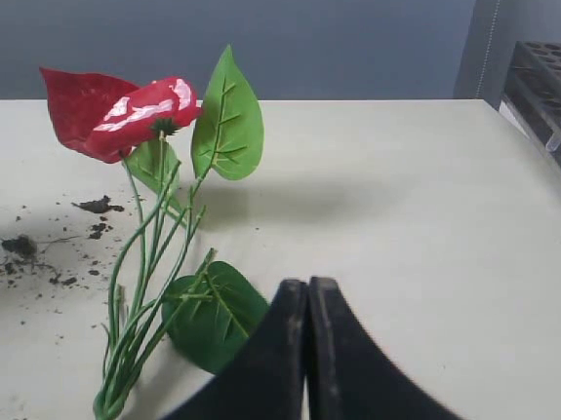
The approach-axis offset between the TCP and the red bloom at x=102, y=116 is 34.5 cm.
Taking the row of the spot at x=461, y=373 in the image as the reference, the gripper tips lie above it.
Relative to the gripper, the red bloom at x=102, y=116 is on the left.
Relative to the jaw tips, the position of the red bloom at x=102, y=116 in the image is higher.
